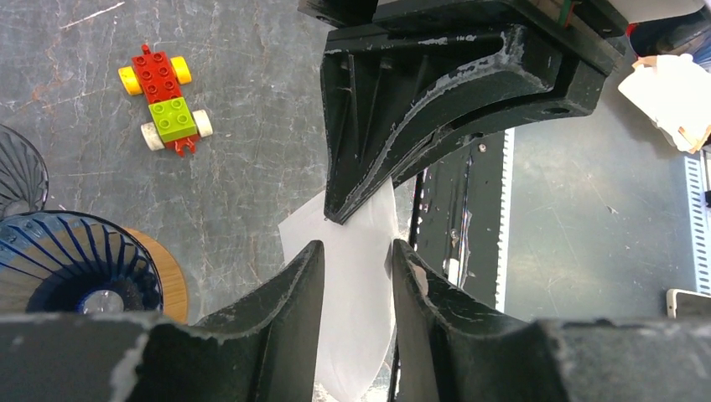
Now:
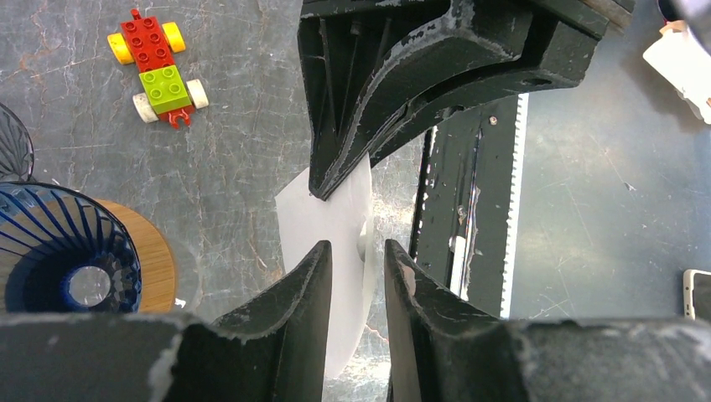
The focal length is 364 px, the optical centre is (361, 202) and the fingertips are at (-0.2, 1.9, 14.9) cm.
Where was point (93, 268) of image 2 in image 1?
[106, 292]
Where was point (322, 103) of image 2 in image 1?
[340, 131]
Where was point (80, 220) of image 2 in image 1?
[103, 246]
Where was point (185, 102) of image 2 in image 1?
[191, 131]
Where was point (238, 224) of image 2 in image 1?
[239, 248]
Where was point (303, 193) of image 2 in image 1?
[316, 217]
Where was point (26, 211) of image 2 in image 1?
[53, 236]
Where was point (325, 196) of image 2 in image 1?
[343, 220]
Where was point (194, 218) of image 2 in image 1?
[197, 242]
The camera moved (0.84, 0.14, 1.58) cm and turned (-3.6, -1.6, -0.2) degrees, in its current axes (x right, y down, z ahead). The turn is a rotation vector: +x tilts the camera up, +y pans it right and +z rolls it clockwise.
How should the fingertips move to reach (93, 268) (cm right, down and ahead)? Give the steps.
Same point in image 1: (106, 292)
Lens distortion: small
With the camera's turn undone = (106, 292) rotated by (3.6, 1.6, 0.2) degrees = (124, 266)
Disparity in x = 124 - 93 = 31 px
Pixels from centre = 124 - 361 = -237 px
Depth = (focal length × move right - pixels from centre × move ahead) / disparity = (364 × 0.84 - (-237) × 1.58) / 31 = (305.76 - (-374.46)) / 31 = 680.22 / 31 = 21.9 cm
Right of the camera ≈ -16.3 cm
Down from the camera ≈ 4.0 cm
From the fingertips = (right, down, depth) - fingertips = (-16.3, 4.0, 21.9) - (-0.2, 1.9, 14.9) = (-16.1, 2.1, 7.0) cm
Between the fingers? no
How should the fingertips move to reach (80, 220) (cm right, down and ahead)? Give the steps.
Same point in image 1: (103, 246)
Lens distortion: small
With the camera's turn undone = (103, 246) rotated by (3.6, 1.6, 0.2) degrees = (119, 221)
Disparity in x = 119 - 80 = 39 px
Pixels from centre = 119 - 361 = -242 px
Depth = (focal length × move right - pixels from centre × move ahead) / disparity = (364 × 0.84 - (-242) × 1.58) / 39 = (305.76 - (-382.36)) / 39 = 688.12 / 39 = 17.6 cm
Right of the camera ≈ -13.8 cm
Down from the camera ≈ 0.9 cm
From the fingertips = (right, down, depth) - fingertips = (-13.8, 0.9, 17.6) - (-0.2, 1.9, 14.9) = (-13.6, -1.0, 2.7) cm
Between the fingers? no
